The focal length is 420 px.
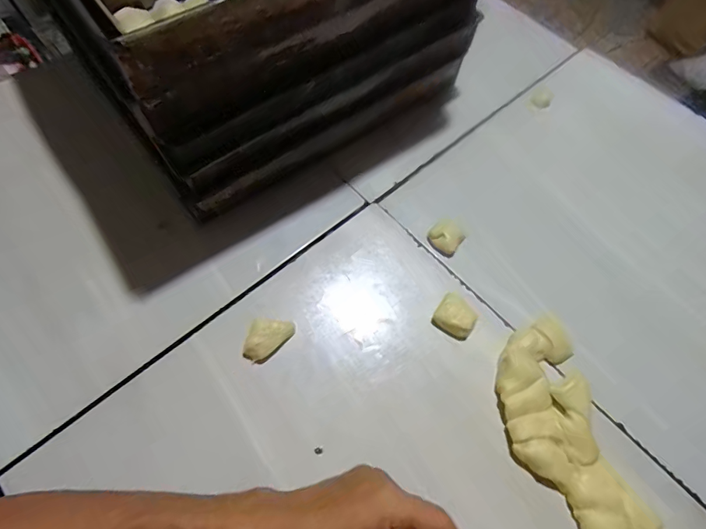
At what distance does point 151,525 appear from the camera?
0.936 feet

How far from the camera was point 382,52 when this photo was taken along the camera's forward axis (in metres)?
0.506

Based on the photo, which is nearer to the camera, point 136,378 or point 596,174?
point 136,378

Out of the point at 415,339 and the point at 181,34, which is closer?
the point at 181,34

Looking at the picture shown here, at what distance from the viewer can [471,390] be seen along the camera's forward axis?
1.490 ft

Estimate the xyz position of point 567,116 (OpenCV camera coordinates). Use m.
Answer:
(0.332, -0.229, 0.662)

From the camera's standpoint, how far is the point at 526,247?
2.412 feet

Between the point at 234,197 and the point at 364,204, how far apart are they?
0.549 ft

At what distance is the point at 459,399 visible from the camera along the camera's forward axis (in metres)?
0.450

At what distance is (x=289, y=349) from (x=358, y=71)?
1.101ft

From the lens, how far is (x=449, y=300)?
49.1 centimetres

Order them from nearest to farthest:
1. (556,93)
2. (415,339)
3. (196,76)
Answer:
(196,76), (415,339), (556,93)

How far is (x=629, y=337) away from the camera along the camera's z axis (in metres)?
0.687

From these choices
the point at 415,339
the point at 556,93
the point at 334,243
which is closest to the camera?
the point at 415,339

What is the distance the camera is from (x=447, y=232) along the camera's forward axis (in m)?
0.536

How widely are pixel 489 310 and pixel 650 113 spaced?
0.423m

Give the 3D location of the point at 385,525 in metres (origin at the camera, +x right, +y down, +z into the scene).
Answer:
(0.022, 0.175, 0.284)

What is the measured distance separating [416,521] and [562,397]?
24.1 centimetres

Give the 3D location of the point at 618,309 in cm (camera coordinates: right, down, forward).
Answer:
(43.4, 7.3, 70.0)

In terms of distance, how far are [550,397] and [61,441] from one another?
0.501 m

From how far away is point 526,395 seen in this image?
0.451 metres

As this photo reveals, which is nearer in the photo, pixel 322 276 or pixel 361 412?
pixel 361 412

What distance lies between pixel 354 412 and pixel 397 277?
0.552 ft
